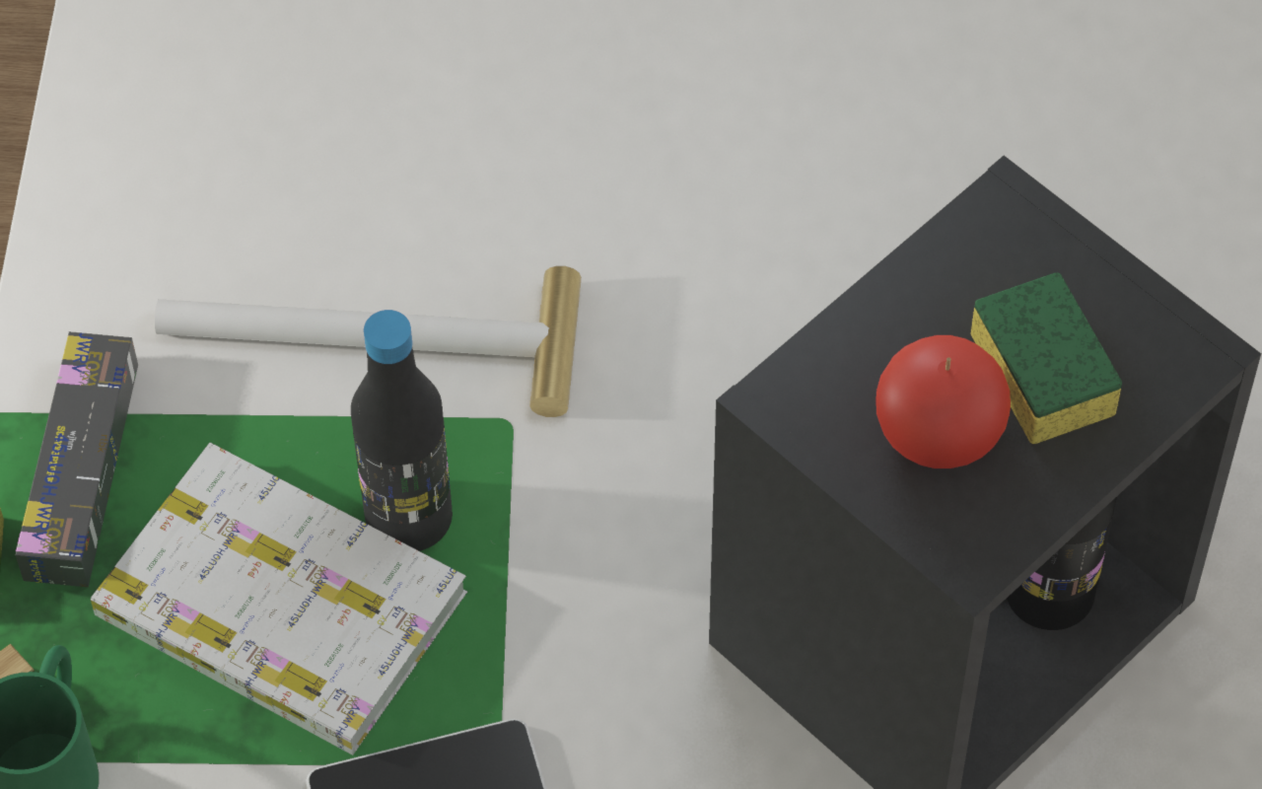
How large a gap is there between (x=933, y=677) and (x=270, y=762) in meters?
0.467

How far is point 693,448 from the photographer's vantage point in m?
2.431

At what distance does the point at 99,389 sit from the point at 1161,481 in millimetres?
727

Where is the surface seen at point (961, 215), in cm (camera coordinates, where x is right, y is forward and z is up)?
(20.4, 216.2, 11.0)

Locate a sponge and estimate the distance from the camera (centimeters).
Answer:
(1047,357), 206.3 centimeters

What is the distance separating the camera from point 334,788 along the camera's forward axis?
2284 mm

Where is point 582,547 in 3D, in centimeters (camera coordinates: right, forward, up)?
(-3.3, 238.9, -10.4)

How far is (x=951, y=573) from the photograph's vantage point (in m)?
2.027

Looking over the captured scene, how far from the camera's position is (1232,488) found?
7.913 feet

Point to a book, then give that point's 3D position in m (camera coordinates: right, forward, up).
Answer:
(280,597), at (-0.234, 2.344, -0.135)

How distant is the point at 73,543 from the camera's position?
235.0cm

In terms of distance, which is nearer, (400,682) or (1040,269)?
(1040,269)

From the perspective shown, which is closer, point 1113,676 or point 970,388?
point 970,388

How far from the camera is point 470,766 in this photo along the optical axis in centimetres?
229.2

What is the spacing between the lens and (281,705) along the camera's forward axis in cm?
230.6

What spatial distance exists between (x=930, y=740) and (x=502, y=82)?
0.680 m

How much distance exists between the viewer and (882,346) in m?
2.111

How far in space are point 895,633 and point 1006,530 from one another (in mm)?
110
